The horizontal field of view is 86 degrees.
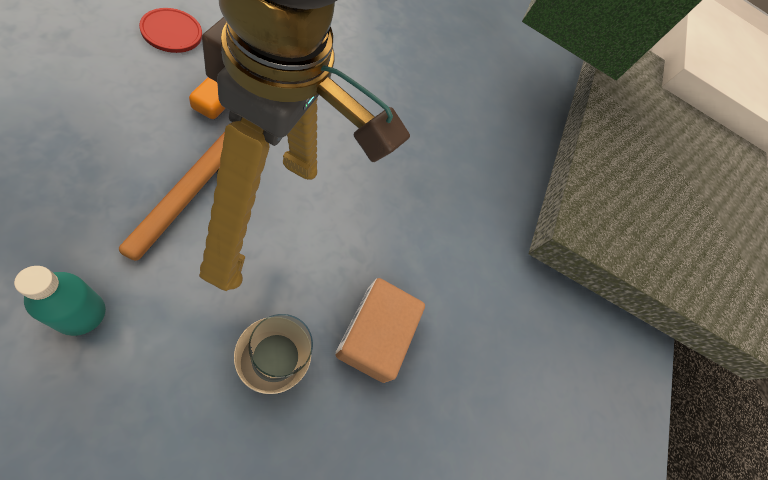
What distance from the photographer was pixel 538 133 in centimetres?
96.6

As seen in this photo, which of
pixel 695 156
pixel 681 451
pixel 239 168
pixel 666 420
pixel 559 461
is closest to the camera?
pixel 239 168

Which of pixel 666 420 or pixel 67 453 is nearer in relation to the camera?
pixel 67 453

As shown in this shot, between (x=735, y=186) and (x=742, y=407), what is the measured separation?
1404 millimetres

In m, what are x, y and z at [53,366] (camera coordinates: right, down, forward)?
(-0.411, 0.157, 0.513)

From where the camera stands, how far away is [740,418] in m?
1.75

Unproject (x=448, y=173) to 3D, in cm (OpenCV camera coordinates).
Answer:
(13.0, -13.4, 83.3)

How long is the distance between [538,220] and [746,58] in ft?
2.73

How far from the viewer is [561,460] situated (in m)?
0.66

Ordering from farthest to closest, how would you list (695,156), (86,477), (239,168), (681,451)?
(681,451), (695,156), (86,477), (239,168)

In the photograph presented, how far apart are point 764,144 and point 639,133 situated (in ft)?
1.31

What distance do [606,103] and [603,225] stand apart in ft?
1.09

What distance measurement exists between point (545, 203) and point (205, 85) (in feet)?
2.17

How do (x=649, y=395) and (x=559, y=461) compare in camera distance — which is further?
(x=649, y=395)

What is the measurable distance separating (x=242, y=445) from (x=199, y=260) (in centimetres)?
26.7

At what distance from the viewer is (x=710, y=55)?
1.03 metres

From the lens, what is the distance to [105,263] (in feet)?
1.90

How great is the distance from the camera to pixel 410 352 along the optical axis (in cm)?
65.8

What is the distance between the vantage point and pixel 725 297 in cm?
77.4

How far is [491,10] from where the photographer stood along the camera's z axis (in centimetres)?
111.3

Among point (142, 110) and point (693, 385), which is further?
point (693, 385)

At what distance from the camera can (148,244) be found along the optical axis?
1.934ft

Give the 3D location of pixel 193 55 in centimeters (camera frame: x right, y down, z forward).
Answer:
(-35.3, -34.2, 76.4)
